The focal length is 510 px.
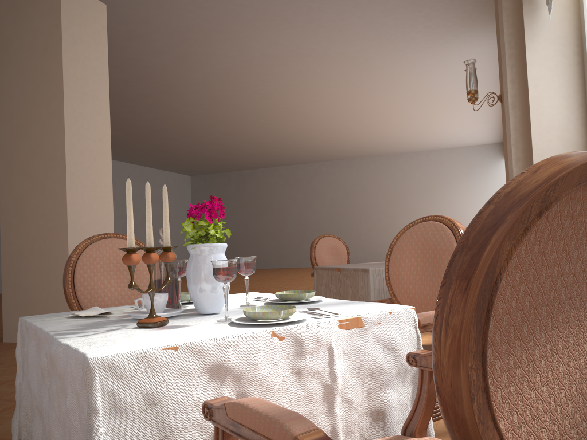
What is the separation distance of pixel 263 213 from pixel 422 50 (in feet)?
40.8

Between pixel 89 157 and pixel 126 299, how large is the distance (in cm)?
366

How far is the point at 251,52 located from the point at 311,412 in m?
7.88

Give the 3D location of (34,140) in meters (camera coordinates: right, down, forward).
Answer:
(-2.60, -0.86, 5.11)

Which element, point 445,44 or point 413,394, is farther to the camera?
point 445,44

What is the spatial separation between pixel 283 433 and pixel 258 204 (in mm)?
19751

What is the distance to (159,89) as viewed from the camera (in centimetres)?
984

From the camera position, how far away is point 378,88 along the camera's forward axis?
1048 cm

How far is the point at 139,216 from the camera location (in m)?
18.1

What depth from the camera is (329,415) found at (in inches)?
42.2

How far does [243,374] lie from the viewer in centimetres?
95

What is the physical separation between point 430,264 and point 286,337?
0.96 m

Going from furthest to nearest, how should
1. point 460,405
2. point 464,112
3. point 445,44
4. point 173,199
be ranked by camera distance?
point 173,199
point 464,112
point 445,44
point 460,405

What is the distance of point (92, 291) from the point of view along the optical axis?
1.98m

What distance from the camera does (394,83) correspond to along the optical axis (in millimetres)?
10186

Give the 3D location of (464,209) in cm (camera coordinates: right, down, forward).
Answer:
(591, -56, 1755)

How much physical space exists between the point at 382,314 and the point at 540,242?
67 cm

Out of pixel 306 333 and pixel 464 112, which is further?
pixel 464 112

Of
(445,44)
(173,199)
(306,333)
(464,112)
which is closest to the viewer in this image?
(306,333)

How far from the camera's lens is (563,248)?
0.58 m

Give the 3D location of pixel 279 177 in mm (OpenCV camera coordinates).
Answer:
(-553, -1925, 20009)

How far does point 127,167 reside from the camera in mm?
17642

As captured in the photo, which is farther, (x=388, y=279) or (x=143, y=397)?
(x=388, y=279)
